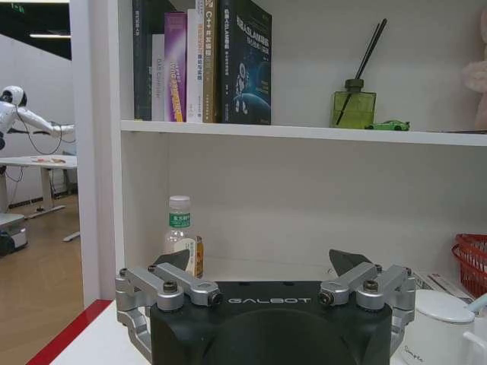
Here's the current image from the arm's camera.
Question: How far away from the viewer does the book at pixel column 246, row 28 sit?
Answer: 23.2 in

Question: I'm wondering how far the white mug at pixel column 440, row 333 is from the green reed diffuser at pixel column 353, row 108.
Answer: 18.1 in

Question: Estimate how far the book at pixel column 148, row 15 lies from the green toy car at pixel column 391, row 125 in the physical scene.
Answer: 19.7 in

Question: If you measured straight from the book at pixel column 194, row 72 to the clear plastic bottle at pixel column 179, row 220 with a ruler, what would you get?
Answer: 10.9 in

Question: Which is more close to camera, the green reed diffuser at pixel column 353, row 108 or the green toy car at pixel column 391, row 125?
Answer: the green toy car

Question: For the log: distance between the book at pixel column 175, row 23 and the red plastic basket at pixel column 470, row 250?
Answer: 30.0 in

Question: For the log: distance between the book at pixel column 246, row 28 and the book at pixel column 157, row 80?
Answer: 8.0 in

